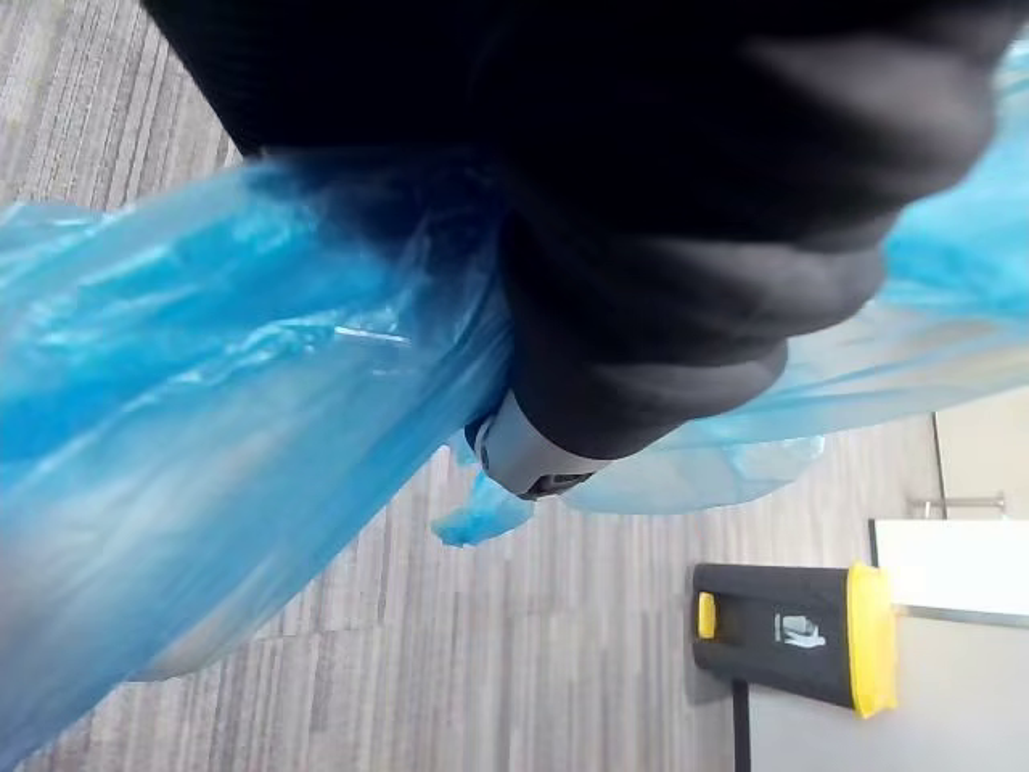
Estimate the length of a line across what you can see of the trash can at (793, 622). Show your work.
True span ≈ 30.4 cm
Endpoints: (793, 691), (794, 567)
Apparent span = √((794 - 793)² + (691 - 567)²) = 124 px
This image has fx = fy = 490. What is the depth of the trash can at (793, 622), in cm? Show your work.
Distance = focal length · true span / apparent span = 490 · 30.4 / 124 = 120.1 cm
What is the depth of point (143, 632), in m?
0.085
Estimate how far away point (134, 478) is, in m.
0.080
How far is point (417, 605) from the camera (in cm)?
85.0
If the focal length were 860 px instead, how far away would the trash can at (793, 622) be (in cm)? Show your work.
Distance = focal length · true span / apparent span = 860 · 30.4 / 124 = 210.8 cm
